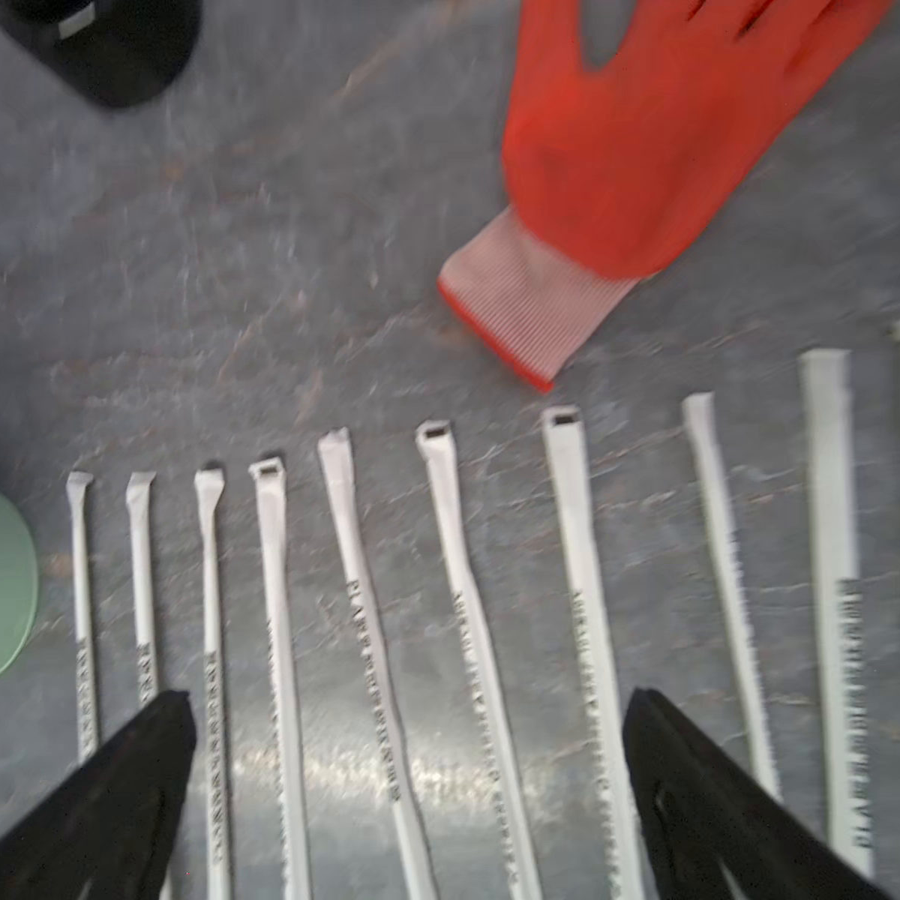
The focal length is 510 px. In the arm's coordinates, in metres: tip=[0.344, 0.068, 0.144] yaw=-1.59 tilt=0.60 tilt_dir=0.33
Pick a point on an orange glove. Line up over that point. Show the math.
Orange glove: pixel (632, 142)
Where the gripper would land: (471, 594)
Gap right in the image ~ 0.067 m
Gap up in the image ~ 0.173 m
Image right, in the arm's axes = (cos(yaw), sin(yaw)) = (cos(-1.59), sin(-1.59)) = (-0.019, -1.000)
Image up, in the arm's axes = (-sin(yaw), cos(yaw)) = (1.000, -0.019)
Move = gap right * image right + gap up * image up = 0.067 * (-0.019, -1.000) + 0.173 * (1.000, -0.019) = (0.172, -0.070) m
Goal = tip + move = (0.344, 0.068) + (0.172, -0.070) = (0.516, -0.002) m
Distance to move = sqrt(0.172**2 + (-0.070)**2) = 0.186 m
Lined up before moving (within 0.02 m)? 0.186 >= 0.02, so no
